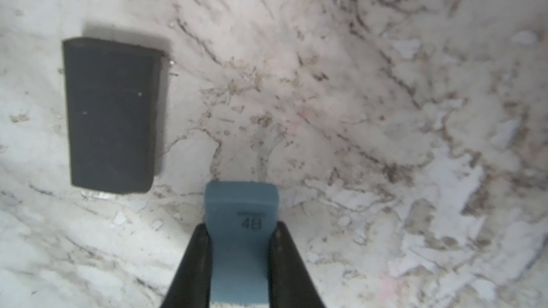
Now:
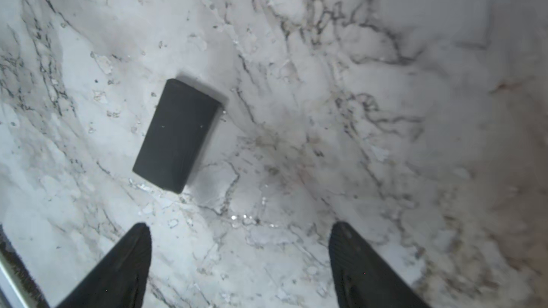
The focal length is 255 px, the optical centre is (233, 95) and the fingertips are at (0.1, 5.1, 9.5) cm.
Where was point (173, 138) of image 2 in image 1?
[105, 125]
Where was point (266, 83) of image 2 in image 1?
out of view
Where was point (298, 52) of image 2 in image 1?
out of view
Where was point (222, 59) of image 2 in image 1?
out of view
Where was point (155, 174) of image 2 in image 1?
[103, 179]
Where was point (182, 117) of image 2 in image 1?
[106, 91]
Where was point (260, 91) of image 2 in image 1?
[213, 13]
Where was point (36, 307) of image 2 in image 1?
out of view
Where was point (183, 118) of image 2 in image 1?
[109, 91]
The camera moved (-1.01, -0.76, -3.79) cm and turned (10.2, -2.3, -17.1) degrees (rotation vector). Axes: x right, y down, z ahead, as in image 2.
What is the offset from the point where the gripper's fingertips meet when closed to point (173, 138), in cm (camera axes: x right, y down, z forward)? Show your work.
In image 1: (105, 125)
Lens distortion: small
Without the rotation = (105, 125) rotated by (-10.2, 2.3, 17.1) degrees = (105, 132)
Parallax in x = 105 - 173 = -68 px
Pixels from centre = 105 - 233 = -128 px
Depth = (focal length × move right - pixels from centre × move ahead) / parallax = (255 × (-1.01) - (-128) × (-3.79)) / (-68) = (-257.55 - 485.12) / (-68) = -742.67 / (-68) = 10.9 cm
Right of the camera = (x - centre x) × depth / focal length = (173 - 233) × 10.9 / 255 = -2.6 cm
Down from the camera = (y - centre y) × depth / focal length = (138 - 95) × 10.9 / 255 = 1.8 cm
From the fingertips = (right, down, depth) - fingertips = (-2.6, 1.8, 10.9) - (0.1, 5.1, 9.5) = (-2.7, -3.3, 1.4) cm
Is that point where the fingertips would close? no
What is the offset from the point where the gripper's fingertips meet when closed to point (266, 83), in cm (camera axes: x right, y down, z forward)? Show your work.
In image 1: out of view, so can't triangulate
Depth ≈ 11.3 cm
Right of the camera = (x - centre x) × depth / focal length = (266 - 233) × 11.3 / 255 = 1.5 cm
Down from the camera = (y - centre y) × depth / focal length = (83 - 95) × 11.3 / 255 = -0.5 cm
From the fingertips = (right, down, depth) - fingertips = (1.5, -0.5, 11.3) - (0.1, 5.1, 9.5) = (1.4, -5.6, 1.8) cm
Is that point where the fingertips would close? no
